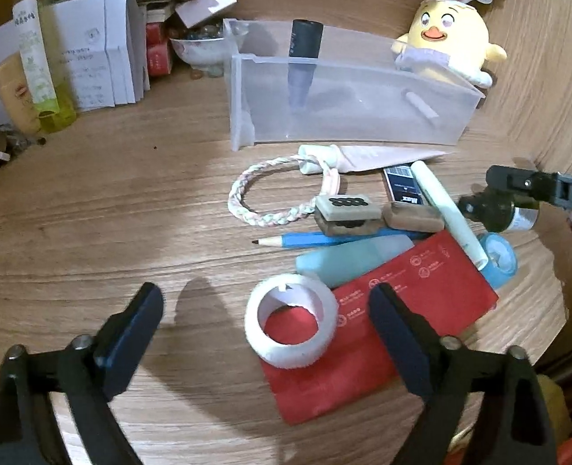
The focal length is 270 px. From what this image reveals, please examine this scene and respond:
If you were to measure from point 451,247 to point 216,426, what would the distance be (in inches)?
5.90

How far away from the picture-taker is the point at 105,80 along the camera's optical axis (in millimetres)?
205

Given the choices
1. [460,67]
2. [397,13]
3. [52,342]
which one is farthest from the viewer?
[397,13]

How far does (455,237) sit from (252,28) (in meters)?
0.29

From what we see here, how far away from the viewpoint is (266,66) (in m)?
0.15

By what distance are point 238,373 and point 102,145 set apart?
21.9 cm

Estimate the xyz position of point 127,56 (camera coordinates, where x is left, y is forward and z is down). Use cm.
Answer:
(15.3, 19.0, -16.9)

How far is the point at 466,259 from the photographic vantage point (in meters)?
0.13

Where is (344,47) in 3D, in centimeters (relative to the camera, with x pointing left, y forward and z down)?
(-8.1, 28.6, -23.6)

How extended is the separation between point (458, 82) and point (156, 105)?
343 mm

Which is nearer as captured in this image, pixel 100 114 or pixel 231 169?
pixel 231 169

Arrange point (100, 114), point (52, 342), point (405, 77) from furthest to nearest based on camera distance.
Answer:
point (100, 114) → point (405, 77) → point (52, 342)

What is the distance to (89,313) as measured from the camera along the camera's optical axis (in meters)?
0.11

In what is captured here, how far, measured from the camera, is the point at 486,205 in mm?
162

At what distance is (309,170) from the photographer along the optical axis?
0.19m

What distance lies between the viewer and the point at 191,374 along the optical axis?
108 mm

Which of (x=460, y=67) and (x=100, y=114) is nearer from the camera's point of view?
(x=100, y=114)

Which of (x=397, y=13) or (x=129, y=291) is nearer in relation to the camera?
(x=129, y=291)

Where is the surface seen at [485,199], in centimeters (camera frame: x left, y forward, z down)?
(-15.1, 16.4, -2.1)

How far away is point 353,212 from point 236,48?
0.451ft

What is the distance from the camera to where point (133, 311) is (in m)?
0.08

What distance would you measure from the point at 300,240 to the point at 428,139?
0.20 metres

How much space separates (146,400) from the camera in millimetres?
95
